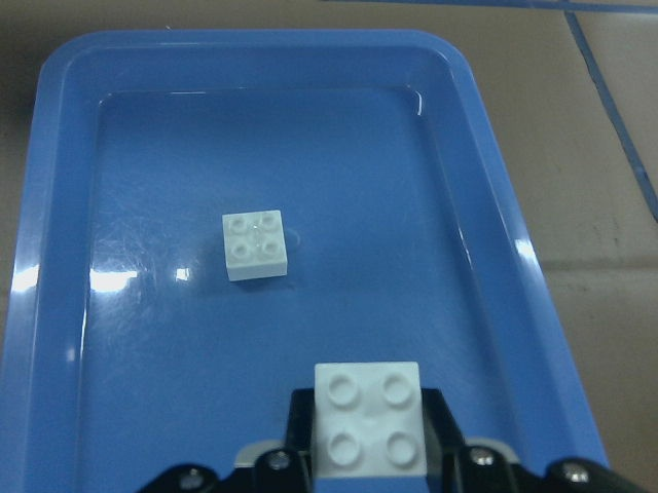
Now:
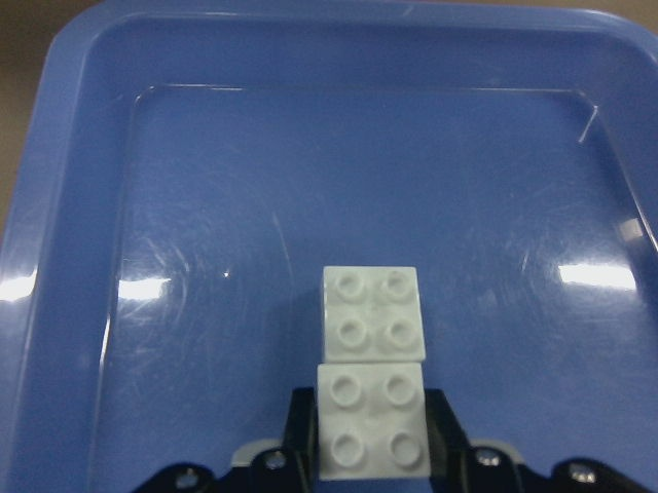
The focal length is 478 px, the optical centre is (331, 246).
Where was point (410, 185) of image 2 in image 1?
[287, 153]
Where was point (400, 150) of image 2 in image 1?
[282, 131]
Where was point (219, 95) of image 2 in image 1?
[157, 97]
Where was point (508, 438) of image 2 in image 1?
[339, 301]
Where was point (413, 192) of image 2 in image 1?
[289, 158]
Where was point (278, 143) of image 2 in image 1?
[198, 129]
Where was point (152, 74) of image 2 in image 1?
[110, 85]
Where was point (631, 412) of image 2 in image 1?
[418, 285]
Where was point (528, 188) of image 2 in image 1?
[368, 153]
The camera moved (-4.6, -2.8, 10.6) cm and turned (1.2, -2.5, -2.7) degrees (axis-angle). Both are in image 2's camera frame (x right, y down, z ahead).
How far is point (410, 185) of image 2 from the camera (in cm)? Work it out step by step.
In image 1: (287, 153)
Lens distortion: small
With the camera's turn undone = (287, 153) rotated by (-1.2, 2.5, 2.7) degrees = (312, 162)
Disparity in x = 312 − 410 = -98 px
Pixels from centre = 312 − 331 = -19 px
Depth = (focal length × move right − pixels from centre × move ahead) ÷ disparity = (478 × (-4.6) − (-19) × 10.6) ÷ (-98) = (-2198.8 − (-201.4)) ÷ (-98) = -1997.4 ÷ (-98) = 20.4 cm
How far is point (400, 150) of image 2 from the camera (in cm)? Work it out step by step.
In image 1: (282, 131)
Lens distortion: small
With the camera's turn undone = (282, 131) rotated by (-1.2, 2.5, 2.7) degrees = (308, 140)
Disparity in x = 308 − 400 = -92 px
Pixels from centre = 308 − 331 = -23 px
Depth = (focal length × move right − pixels from centre × move ahead) ÷ disparity = (478 × (-4.6) − (-23) × 10.6) ÷ (-92) = (-2198.8 − (-243.8)) ÷ (-92) = -1955 ÷ (-92) = 21.2 cm
